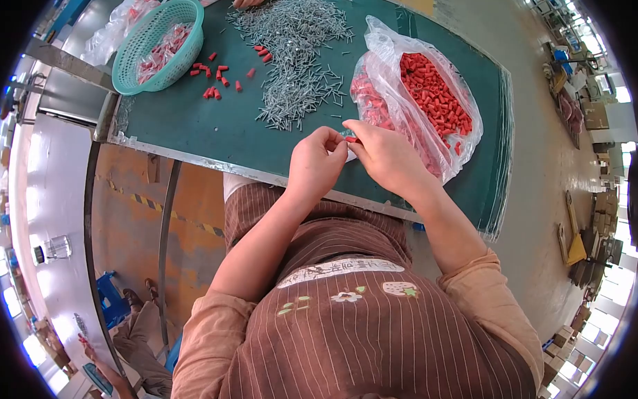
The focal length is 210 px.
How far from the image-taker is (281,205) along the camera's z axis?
10.96 inches

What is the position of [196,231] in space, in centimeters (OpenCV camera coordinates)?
(-77.3, 20.1, 118.4)

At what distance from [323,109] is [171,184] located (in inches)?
40.29

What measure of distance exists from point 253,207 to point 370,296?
1.011 ft

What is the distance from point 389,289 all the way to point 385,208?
248mm

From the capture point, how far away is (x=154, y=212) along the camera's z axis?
1104 millimetres

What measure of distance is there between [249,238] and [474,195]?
1.768 feet

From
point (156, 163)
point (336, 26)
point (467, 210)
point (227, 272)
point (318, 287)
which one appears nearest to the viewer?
point (318, 287)

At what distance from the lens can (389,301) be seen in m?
0.182

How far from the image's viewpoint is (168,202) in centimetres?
101.6

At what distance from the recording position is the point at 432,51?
348mm

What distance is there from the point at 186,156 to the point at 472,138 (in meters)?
0.646

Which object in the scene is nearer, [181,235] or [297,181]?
[297,181]

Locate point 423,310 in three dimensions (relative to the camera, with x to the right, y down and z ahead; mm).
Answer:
(106, 112, 176)

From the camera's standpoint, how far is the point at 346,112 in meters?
0.414

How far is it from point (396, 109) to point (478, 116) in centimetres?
25.1

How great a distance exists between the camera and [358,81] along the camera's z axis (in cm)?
38.2

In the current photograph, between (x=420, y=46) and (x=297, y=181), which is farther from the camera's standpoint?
(x=420, y=46)

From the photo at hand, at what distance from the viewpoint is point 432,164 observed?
0.387 m

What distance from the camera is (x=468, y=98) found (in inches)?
15.49

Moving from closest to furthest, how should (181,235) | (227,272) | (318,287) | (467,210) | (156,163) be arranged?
(318,287) → (227,272) → (467,210) → (156,163) → (181,235)

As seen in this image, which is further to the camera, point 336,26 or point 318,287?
point 336,26

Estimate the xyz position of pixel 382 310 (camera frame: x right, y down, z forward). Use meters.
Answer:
(0.059, 0.103, 0.174)
